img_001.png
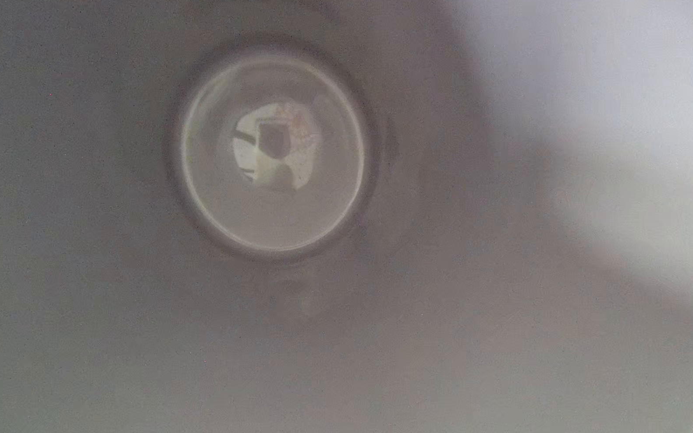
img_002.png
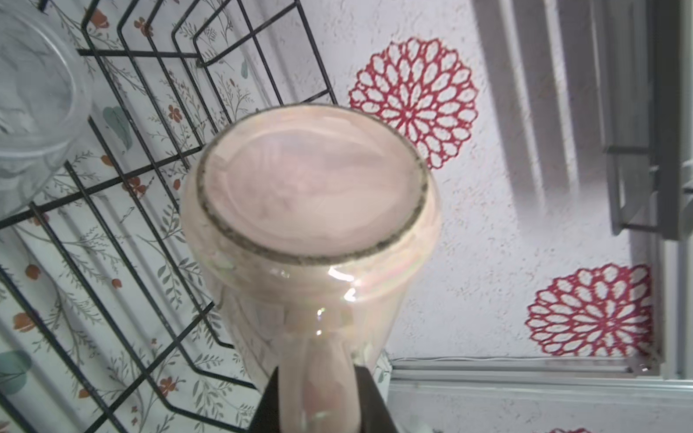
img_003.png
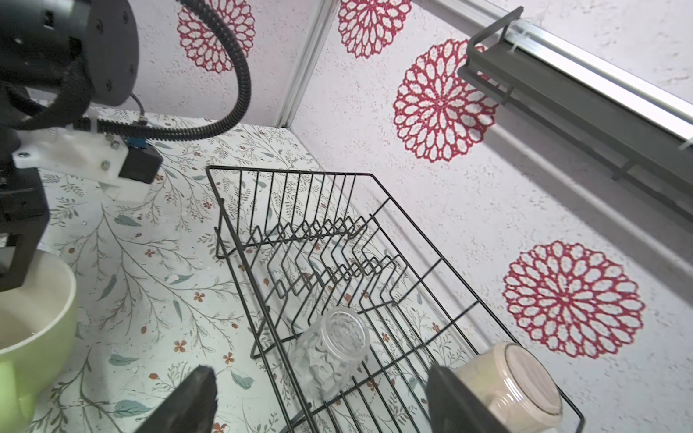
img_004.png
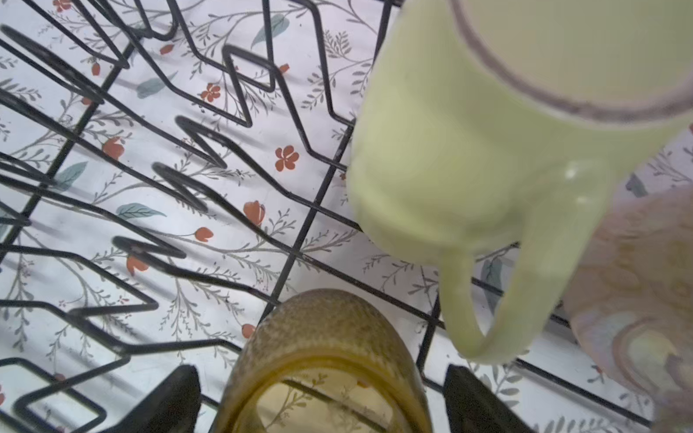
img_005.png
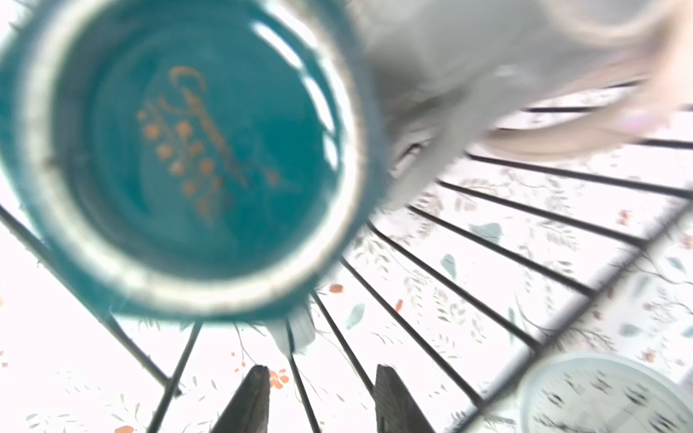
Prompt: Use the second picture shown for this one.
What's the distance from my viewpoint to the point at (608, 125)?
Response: 10.8 inches

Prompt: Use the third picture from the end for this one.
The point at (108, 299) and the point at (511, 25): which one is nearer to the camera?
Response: the point at (108, 299)

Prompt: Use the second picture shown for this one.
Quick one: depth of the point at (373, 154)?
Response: 3.9 inches

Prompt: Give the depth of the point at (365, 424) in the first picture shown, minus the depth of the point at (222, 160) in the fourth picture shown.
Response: -4.3 inches

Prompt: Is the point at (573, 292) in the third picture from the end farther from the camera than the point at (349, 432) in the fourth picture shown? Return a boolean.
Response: true

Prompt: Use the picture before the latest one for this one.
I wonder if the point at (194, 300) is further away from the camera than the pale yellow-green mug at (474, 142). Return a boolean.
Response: true

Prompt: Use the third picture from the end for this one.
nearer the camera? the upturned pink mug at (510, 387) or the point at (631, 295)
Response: the upturned pink mug at (510, 387)

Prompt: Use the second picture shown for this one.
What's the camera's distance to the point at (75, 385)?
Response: 6.4 inches

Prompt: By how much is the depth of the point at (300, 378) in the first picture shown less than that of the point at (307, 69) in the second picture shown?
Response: 12.8 inches

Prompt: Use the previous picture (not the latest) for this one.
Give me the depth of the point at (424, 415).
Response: 2.7 inches

